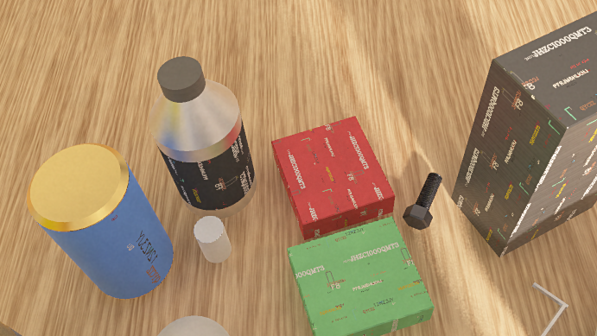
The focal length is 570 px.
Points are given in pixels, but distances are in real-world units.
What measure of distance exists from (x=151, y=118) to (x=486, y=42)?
34.1 centimetres

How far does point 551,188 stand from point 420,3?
0.977ft

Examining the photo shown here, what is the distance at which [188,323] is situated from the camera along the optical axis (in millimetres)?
371

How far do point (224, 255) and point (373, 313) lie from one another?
0.12 meters

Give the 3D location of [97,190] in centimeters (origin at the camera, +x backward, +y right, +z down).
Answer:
(-34.9, -12.5, 1.4)

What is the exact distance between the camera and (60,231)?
33.9 cm

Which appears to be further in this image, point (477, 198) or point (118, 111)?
point (118, 111)

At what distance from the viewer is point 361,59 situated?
561 mm

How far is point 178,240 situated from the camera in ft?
1.52

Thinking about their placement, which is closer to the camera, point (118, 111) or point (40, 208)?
point (40, 208)

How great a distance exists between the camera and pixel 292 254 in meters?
0.42

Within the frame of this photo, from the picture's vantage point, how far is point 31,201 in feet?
1.14

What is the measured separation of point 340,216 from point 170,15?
0.32m

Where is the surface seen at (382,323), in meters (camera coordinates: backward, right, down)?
(-0.389, 0.056, 0.105)

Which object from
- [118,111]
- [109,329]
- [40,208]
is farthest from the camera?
[118,111]

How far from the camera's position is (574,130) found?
0.31 meters

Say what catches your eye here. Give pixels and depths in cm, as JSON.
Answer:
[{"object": "box", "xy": [558, 125], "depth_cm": 30.8}, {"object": "can", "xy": [101, 219], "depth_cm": 34.2}]

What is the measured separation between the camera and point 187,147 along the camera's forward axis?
1.276ft
